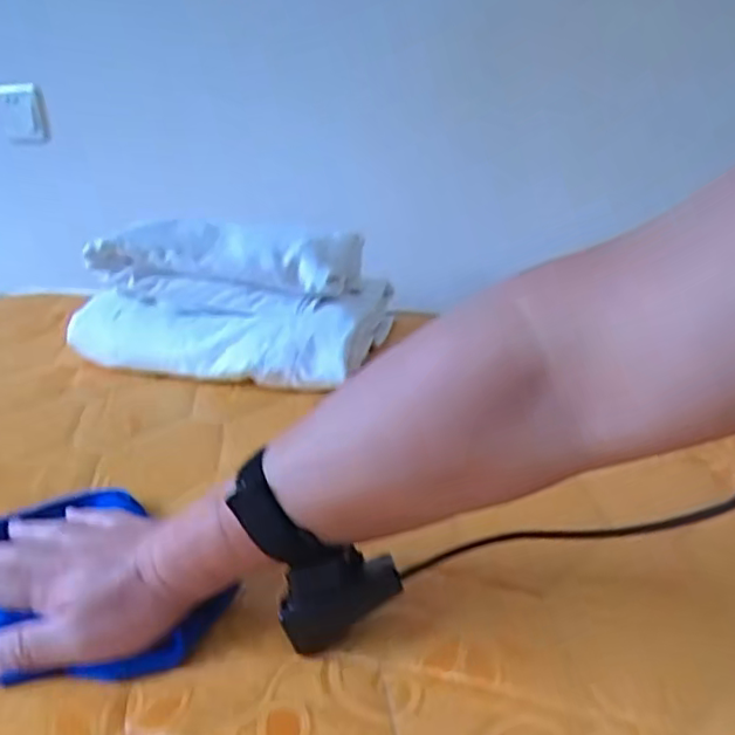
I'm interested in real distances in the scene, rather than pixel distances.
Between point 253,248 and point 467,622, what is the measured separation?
49.8cm

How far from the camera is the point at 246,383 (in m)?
0.71

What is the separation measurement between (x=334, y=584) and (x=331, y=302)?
40.8 centimetres

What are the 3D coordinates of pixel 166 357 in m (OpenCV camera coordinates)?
(-0.207, -0.010, 0.722)

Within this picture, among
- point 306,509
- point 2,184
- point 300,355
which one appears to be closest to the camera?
point 306,509

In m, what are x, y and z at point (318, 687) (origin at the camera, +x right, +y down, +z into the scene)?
(-0.026, 0.168, 0.368)

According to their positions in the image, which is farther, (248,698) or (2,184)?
(2,184)

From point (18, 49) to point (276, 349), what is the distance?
0.71m

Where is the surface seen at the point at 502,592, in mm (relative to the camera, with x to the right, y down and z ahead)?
(81, 135, 418)

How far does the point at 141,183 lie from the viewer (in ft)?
4.34

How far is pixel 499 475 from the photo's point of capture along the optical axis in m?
0.33

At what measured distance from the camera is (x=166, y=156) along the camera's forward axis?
4.032ft

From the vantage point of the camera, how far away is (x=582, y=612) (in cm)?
40.2

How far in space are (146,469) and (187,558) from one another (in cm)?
19.1

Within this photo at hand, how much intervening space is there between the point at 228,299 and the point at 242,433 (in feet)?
0.62

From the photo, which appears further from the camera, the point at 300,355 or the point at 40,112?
the point at 40,112

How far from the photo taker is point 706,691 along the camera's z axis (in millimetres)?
353

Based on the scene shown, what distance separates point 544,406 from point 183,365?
1.611 feet

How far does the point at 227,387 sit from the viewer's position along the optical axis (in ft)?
2.32

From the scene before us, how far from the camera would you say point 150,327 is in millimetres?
749

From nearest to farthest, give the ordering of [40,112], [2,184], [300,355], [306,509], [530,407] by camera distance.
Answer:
1. [530,407]
2. [306,509]
3. [300,355]
4. [40,112]
5. [2,184]

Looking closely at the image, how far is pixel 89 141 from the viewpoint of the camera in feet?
3.96

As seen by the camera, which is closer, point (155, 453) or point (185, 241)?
point (155, 453)
